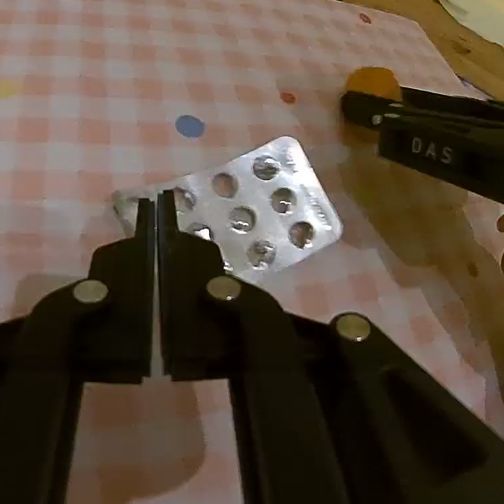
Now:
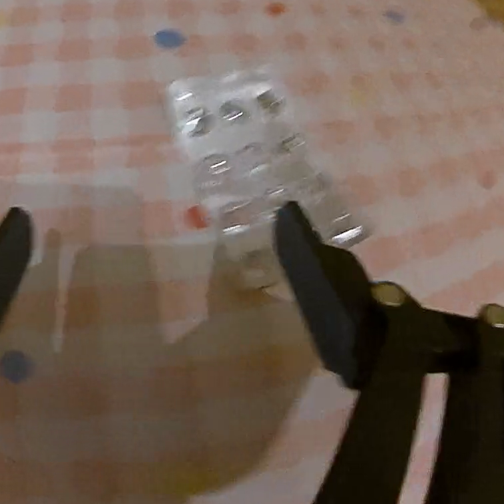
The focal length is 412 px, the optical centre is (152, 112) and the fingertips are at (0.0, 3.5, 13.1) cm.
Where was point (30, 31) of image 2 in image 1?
[45, 104]
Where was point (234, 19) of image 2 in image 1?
[252, 107]
